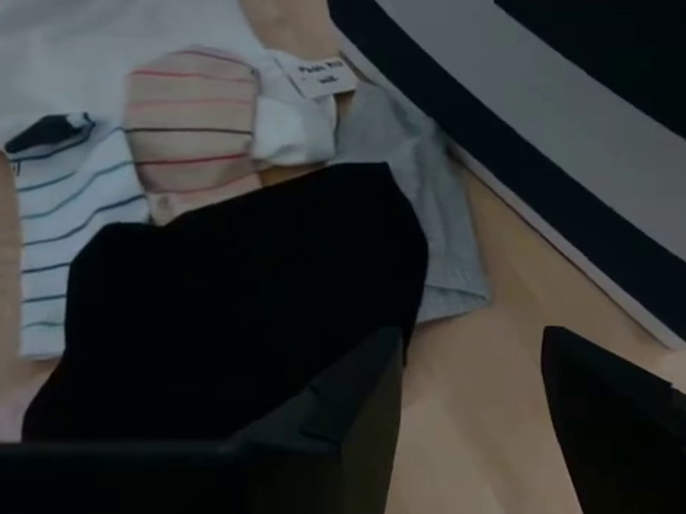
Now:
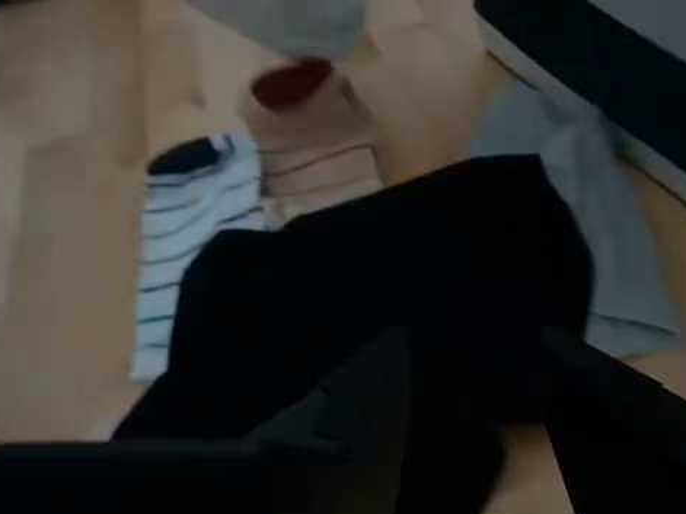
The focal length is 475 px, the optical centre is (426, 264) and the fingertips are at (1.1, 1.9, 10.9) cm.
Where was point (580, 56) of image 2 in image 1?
[418, 77]
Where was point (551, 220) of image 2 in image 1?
[397, 217]
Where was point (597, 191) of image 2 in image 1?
[433, 189]
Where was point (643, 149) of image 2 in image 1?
[467, 155]
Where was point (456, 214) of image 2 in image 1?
[325, 215]
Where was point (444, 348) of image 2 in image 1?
[321, 320]
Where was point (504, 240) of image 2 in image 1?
[363, 234]
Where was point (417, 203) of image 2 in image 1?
[294, 208]
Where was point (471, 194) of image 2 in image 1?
[336, 198]
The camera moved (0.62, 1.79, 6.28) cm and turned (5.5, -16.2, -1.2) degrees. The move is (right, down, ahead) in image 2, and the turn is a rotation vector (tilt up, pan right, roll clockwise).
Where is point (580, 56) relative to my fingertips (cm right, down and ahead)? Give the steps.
Same point in image 1: (418, 77)
Lens distortion: small
Without the rotation = (418, 77) rotated by (-5.5, 16.2, 1.2) degrees = (557, 124)
Parallax in y = 124 - 56 = 68 px
Pixels from centre = 124 - 264 = -140 px
Depth = (focal length * move down - pixels from centre * move ahead) / parallax = (475 * 1.79 - (-140) * 6.28) / 68 = (850.25 - (-879.2)) / 68 = 1729.45 / 68 = 25.4 cm
Right of the camera ~ 8.3 cm
Down from the camera ~ -11.3 cm
Offset = (right, down, depth) - fingertips = (8.3, -11.3, 25.4) - (1.1, 1.9, 10.9) = (7.2, -13.2, 14.5) cm
If I closed now, would that point be between the fingertips? no
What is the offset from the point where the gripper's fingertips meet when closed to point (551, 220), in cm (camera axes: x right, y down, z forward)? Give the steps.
Same point in image 1: (397, 217)
Lens distortion: small
Without the rotation = (397, 217) rotated by (-5.5, 16.2, 1.2) degrees = (534, 263)
Parallax in y = 263 - 220 = 43 px
Pixels from centre = 263 - 264 = -1 px
Depth = (focal length * move down - pixels from centre * move ahead) / parallax = (475 * 1.79 - (-1) * 6.28) / 43 = (850.25 - (-6.28)) / 43 = 856.53 / 43 = 19.9 cm
Right of the camera = (x - centre x) * depth / focal length = (551 - 426) * 19.9 / 475 = 5.2 cm
Down from the camera = (y - centre y) * depth / focal length = (220 - 264) * 19.9 / 475 = -1.8 cm
Offset = (right, down, depth) - fingertips = (5.2, -1.8, 19.9) - (1.1, 1.9, 10.9) = (4.1, -3.7, 9.0) cm
If I closed now, would that point be between the fingertips? no
